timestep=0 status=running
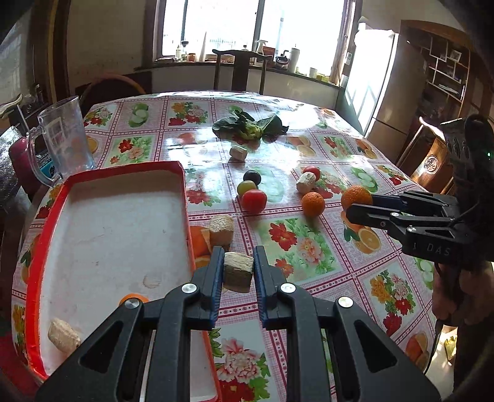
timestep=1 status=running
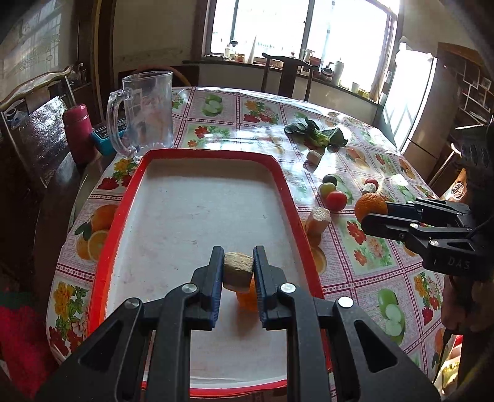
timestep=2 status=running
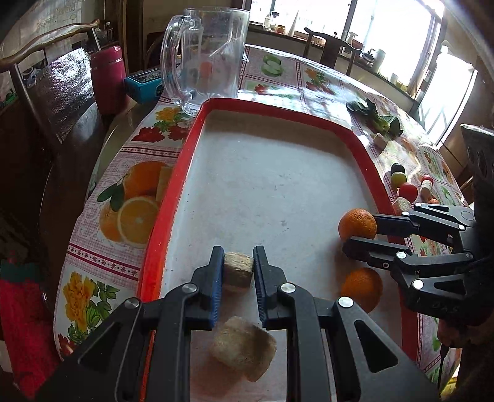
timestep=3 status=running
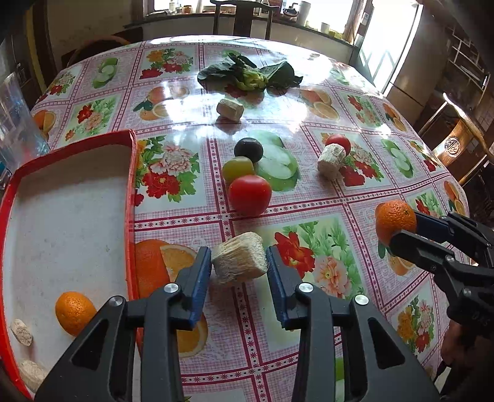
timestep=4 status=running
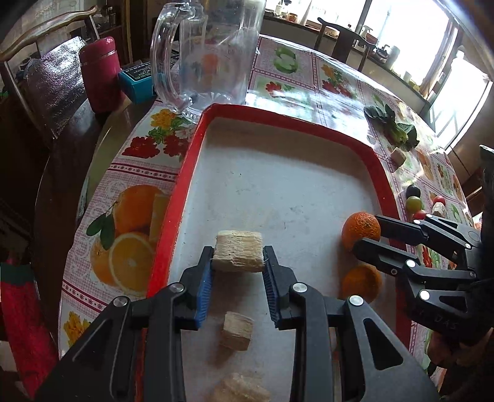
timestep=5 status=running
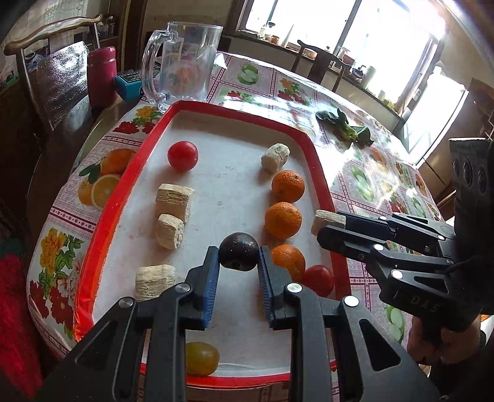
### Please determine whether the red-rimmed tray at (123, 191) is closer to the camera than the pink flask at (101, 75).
yep

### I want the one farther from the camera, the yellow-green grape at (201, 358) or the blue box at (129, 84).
the blue box

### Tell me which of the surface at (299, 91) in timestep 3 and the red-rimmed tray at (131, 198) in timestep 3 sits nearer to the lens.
the red-rimmed tray at (131, 198) in timestep 3

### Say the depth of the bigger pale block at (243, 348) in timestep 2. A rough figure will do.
~0.07m

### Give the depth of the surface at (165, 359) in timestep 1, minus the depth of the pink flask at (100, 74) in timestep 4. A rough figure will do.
-0.14m

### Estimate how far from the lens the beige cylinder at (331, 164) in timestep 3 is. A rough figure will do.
~0.17m

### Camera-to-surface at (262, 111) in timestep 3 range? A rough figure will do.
~0.23m

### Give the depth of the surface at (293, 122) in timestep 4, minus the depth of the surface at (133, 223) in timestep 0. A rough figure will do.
-0.03m

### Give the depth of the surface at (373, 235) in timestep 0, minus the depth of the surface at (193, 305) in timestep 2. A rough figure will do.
0.18m

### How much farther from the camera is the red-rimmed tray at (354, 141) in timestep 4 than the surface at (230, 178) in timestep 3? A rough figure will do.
0.03m

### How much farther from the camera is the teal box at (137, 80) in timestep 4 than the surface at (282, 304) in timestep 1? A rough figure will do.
0.11m

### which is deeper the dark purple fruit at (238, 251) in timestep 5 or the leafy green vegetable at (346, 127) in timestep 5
the leafy green vegetable

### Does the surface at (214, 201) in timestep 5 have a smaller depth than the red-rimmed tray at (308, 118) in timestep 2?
yep

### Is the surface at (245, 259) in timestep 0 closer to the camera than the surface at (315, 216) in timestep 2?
yep

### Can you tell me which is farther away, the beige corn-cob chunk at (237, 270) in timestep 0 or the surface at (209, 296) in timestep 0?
the beige corn-cob chunk at (237, 270) in timestep 0

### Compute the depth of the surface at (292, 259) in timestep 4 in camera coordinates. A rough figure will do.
~0.14m

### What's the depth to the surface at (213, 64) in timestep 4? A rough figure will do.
~0.15m

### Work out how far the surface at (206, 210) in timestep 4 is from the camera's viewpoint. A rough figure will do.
~0.15m

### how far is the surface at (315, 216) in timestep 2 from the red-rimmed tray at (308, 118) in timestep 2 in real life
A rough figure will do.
~0.14m

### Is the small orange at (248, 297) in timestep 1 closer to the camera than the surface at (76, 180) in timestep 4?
yep

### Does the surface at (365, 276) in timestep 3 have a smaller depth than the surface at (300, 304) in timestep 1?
nope

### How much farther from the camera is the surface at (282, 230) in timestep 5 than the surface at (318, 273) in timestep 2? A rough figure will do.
0.03m

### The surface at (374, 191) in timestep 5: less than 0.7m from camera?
yep

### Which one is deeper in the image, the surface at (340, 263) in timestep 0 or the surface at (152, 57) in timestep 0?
the surface at (152, 57) in timestep 0

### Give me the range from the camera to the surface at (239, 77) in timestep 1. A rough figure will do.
~1.33m

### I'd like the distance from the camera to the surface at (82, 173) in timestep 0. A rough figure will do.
~0.23m

